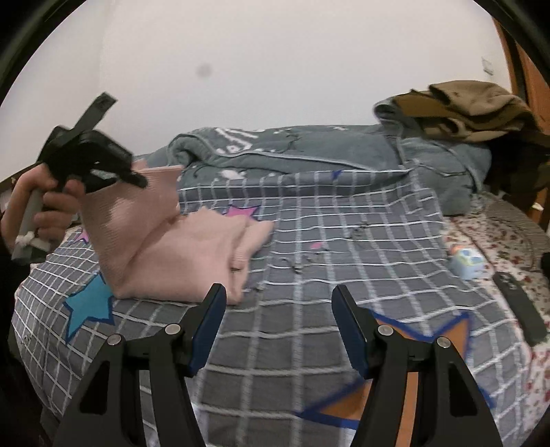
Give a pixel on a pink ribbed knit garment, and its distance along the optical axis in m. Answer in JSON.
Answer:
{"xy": [192, 251], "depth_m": 0.270}

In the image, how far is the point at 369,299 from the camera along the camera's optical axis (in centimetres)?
21.0

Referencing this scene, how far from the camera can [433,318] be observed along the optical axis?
16.1cm

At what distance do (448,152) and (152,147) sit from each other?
125.2cm

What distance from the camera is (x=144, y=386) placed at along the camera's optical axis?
0.134m

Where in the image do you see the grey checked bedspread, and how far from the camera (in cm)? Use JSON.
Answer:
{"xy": [343, 240], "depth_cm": 34.3}

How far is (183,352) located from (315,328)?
142mm

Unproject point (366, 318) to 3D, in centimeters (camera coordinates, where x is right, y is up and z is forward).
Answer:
(3.8, -3.6, 8.2)

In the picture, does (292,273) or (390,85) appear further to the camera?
(390,85)

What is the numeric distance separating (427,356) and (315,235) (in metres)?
0.310

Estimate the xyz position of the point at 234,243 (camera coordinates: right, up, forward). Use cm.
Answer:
(-7.2, -1.4, 34.3)

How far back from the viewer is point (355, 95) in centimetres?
70.0

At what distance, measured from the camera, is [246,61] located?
687 mm

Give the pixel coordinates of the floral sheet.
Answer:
(508, 240)

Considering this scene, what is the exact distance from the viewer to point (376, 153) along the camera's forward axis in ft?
1.561

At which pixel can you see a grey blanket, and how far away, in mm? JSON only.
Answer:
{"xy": [309, 151], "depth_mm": 507}

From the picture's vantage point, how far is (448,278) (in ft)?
0.701

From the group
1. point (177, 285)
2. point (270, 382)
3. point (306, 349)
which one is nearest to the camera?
point (270, 382)

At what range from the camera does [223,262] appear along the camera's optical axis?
11.11 inches

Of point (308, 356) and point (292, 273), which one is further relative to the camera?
point (292, 273)
